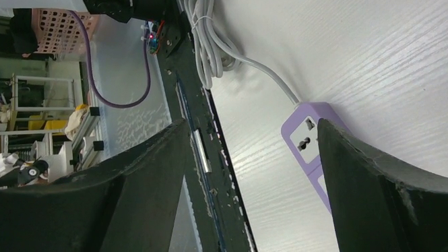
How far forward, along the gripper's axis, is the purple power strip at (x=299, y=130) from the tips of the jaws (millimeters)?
67 millimeters
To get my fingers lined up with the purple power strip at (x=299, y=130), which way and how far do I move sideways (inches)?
right 1.7 inches
